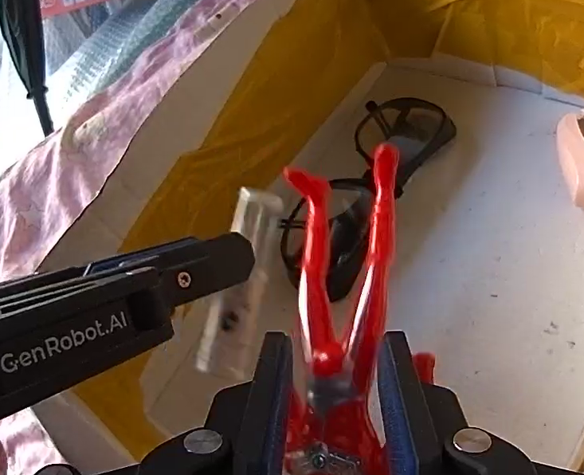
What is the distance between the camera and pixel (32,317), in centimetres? approximately 8.5 centimetres
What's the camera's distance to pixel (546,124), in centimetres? approximately 27.1 centimetres
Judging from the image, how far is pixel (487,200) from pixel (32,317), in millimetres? approximately 243 millimetres
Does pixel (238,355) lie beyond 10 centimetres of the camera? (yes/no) yes
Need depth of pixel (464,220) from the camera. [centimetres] approximately 26.2 centimetres
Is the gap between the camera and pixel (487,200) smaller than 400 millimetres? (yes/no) yes
